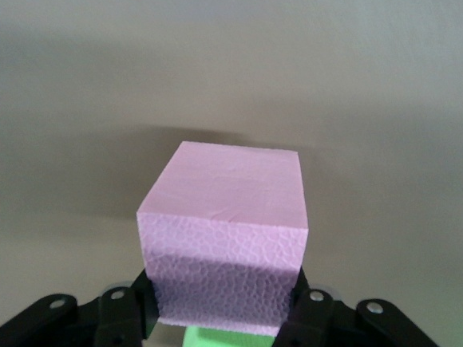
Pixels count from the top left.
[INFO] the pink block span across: 59 millimetres.
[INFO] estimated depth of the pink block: 107 millimetres.
